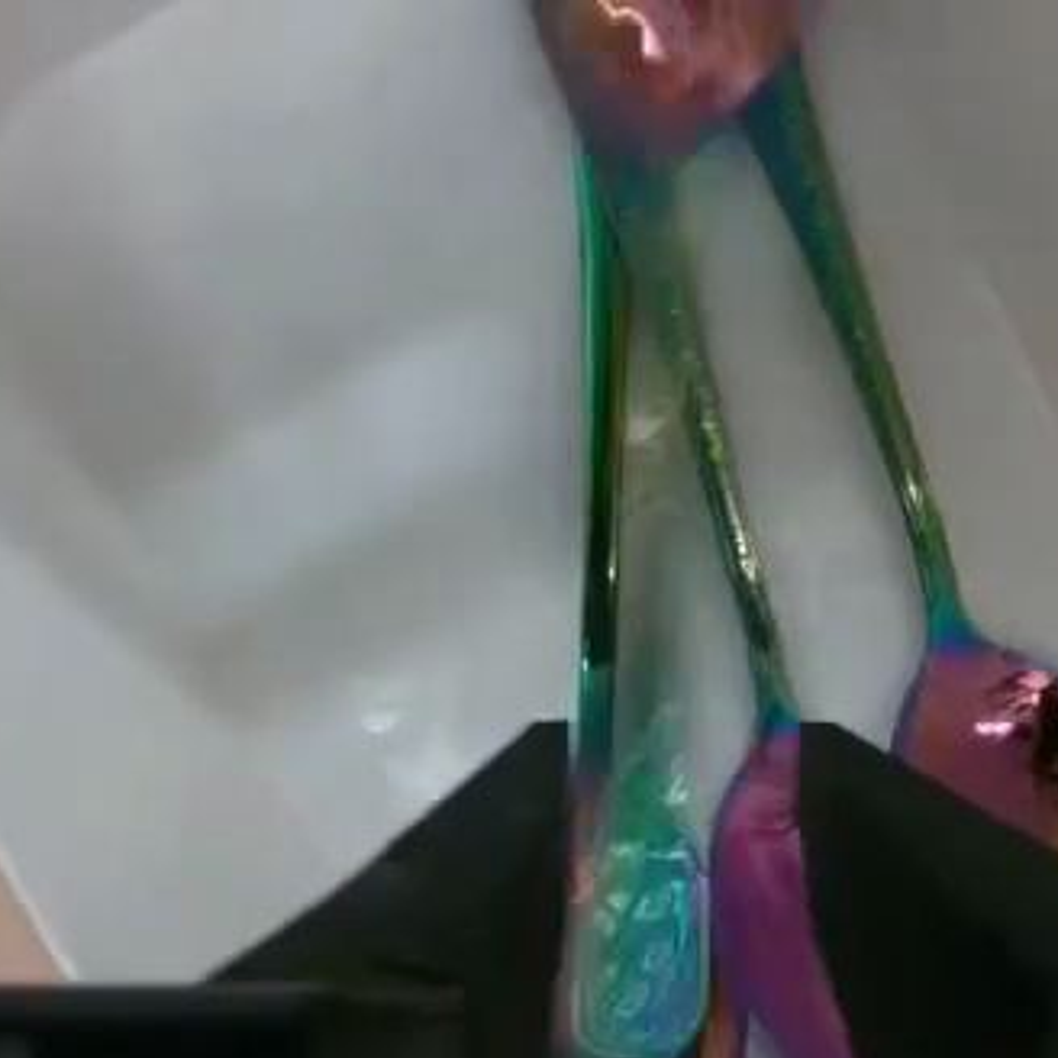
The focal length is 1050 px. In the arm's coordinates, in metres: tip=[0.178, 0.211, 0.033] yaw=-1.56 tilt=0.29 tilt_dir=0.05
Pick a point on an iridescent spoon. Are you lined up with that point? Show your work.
Iridescent spoon: at (633, 998)
Going straight down, the gripper lands at: (677, 710)
Error right in the image ≈ -0.006 m
Error up in the image ≈ -0.037 m
Image right, in the arm's axes = (cos(yaw), sin(yaw)) = (cos(-1.56), sin(-1.56)) = (0.011, -1.000)
Image up, in the arm's axes = (-sin(yaw), cos(yaw)) = (1.000, 0.011)
Move = error right × image right + error up × image up = -0.006 × (0.011, -1.000) + (-0.037) × (1.000, 0.011) = (-0.037, 0.006) m
Target = tip + move = (0.178, 0.211) + (-0.037, 0.006) = (0.141, 0.217) m
Length of the move = √((-0.037)² + 0.006²) = 0.037 m
Lined up (within 0.02 m)? 0.037 ≥ 0.02, so no
